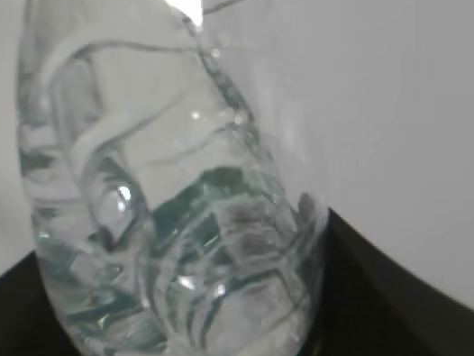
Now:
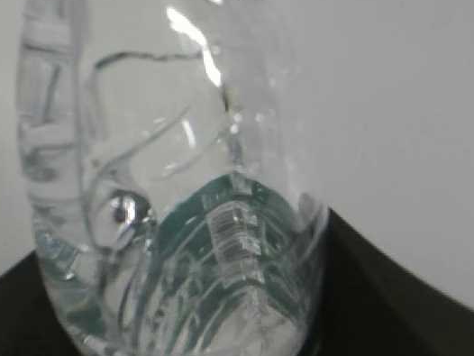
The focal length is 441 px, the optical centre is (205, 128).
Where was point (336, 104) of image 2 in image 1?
[352, 71]
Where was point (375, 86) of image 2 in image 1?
[385, 42]
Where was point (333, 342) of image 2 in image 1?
on the gripper
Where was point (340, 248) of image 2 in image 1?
on the gripper
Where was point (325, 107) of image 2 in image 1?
[342, 78]
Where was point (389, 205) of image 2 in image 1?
[435, 152]
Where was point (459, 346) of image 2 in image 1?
on the gripper
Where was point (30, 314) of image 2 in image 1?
on the gripper
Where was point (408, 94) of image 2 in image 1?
[420, 38]
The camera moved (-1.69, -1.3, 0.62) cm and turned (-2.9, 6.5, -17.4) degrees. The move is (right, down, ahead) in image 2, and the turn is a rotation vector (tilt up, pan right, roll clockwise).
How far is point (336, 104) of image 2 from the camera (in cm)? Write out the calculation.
In image 1: (352, 71)
Lens distortion: small
Corrected for the turn = (352, 71) rotated by (2.9, -6.5, 17.4) degrees = (313, 89)
Disparity in x = 313 - 336 = -23 px
Pixels from centre = 313 - 205 = 108 px
Depth = (focal length * move right - pixels from centre * move ahead) / disparity = (441 * (-1.69) - 108 * 0.62) / (-23) = (-745.29 - 66.96) / (-23) = -812.25 / (-23) = 35.3 cm
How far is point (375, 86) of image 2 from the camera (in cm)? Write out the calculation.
In image 1: (385, 42)
Lens distortion: small
Corrected for the turn = (385, 42) rotated by (2.9, -6.5, 17.4) degrees = (351, 72)
Disparity in x = 351 - 375 = -24 px
Pixels from centre = 351 - 205 = 146 px
Depth = (focal length * move right - pixels from centre * move ahead) / disparity = (441 * (-1.69) - 146 * 0.62) / (-24) = (-745.29 - 90.52) / (-24) = -835.81 / (-24) = 34.8 cm
